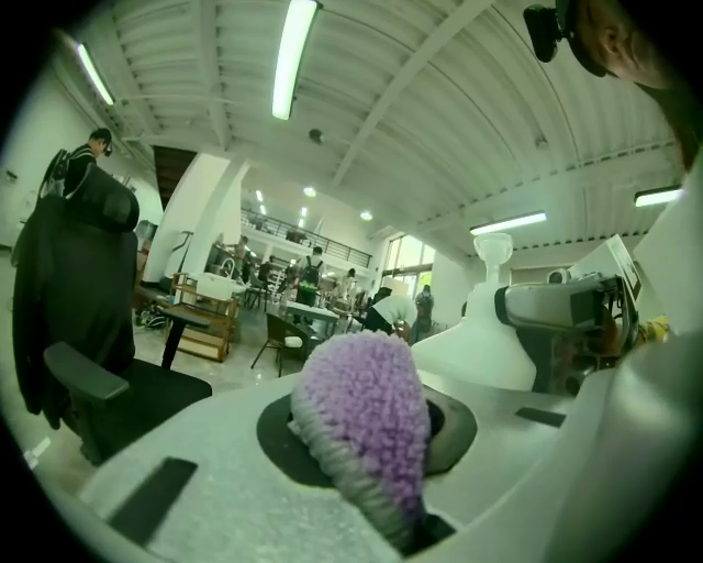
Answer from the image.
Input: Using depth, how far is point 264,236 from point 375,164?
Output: 4.56 metres
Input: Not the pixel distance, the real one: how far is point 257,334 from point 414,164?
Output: 3.24 metres
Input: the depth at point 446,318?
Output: 4.39 metres
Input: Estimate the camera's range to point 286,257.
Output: 5.40 metres
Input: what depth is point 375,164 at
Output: 2.11 metres
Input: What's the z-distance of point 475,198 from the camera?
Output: 2.11 metres
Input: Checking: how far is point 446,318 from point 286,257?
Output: 5.41 metres
